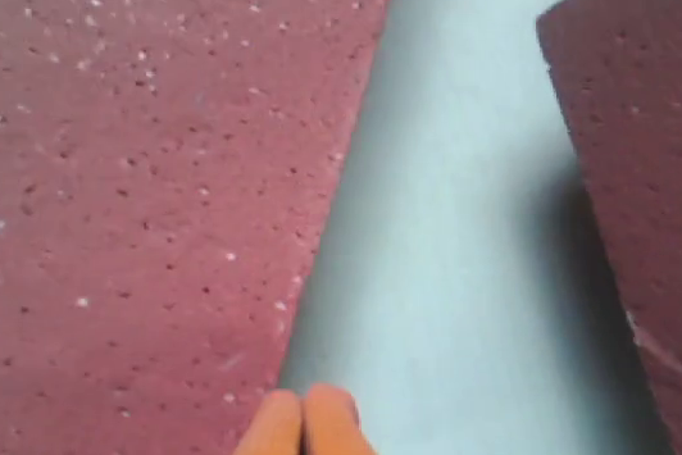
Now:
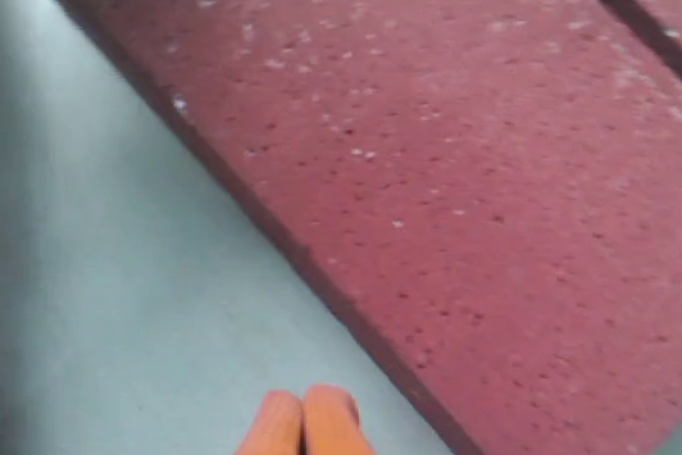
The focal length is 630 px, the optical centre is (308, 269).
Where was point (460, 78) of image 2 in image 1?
out of view
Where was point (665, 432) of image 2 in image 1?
out of view
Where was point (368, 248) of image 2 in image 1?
out of view
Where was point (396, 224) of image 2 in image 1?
out of view
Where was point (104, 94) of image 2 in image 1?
[468, 188]
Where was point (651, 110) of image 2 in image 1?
out of view
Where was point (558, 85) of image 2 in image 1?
out of view
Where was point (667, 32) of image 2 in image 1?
out of view
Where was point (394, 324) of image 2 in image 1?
out of view
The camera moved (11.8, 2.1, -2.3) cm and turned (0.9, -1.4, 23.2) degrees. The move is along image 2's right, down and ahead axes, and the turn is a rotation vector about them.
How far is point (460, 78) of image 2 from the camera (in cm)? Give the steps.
In image 1: out of view, so can't triangulate
Estimated depth ~ 18.6 cm
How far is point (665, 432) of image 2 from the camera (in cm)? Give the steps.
In image 1: out of view, so can't triangulate
Estimated depth ~ 16.7 cm
